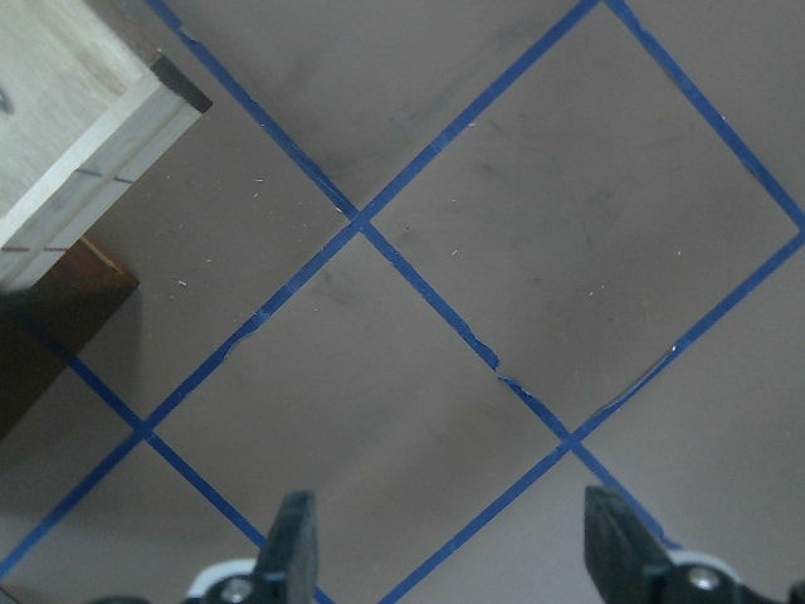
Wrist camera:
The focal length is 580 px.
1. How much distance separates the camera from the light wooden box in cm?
31.2 cm
